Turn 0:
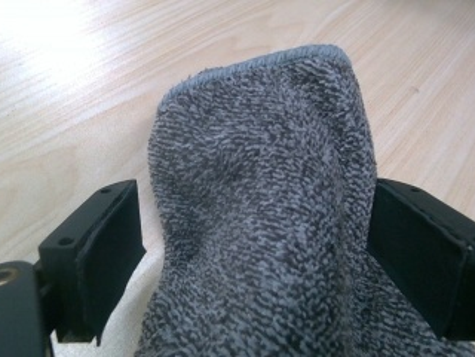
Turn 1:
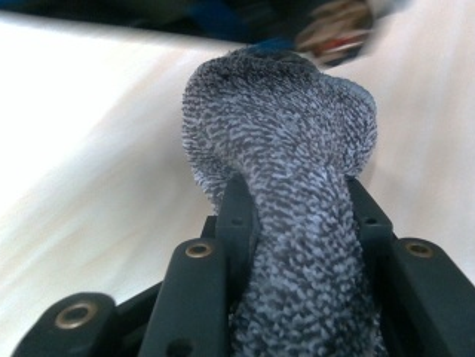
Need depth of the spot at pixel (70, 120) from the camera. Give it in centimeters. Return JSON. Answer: {"result_cm": 16.4}
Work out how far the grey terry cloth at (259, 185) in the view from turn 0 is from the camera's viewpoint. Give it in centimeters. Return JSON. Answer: {"result_cm": 10.0}
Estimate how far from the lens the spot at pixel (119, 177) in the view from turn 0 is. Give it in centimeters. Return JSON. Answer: {"result_cm": 14.5}
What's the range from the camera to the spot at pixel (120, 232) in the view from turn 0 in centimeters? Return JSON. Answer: {"result_cm": 8.1}
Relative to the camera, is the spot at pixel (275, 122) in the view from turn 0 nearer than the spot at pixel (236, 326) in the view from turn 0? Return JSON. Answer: {"result": false}
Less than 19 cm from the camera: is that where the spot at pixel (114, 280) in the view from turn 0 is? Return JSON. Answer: {"result": true}
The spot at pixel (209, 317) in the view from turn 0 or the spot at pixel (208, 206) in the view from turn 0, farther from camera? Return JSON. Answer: {"result": "spot at pixel (208, 206) in the view from turn 0"}
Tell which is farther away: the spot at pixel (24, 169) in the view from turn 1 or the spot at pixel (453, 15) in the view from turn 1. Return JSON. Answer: {"result": "spot at pixel (453, 15) in the view from turn 1"}
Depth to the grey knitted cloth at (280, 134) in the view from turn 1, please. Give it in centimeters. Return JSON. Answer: {"result_cm": 8.8}
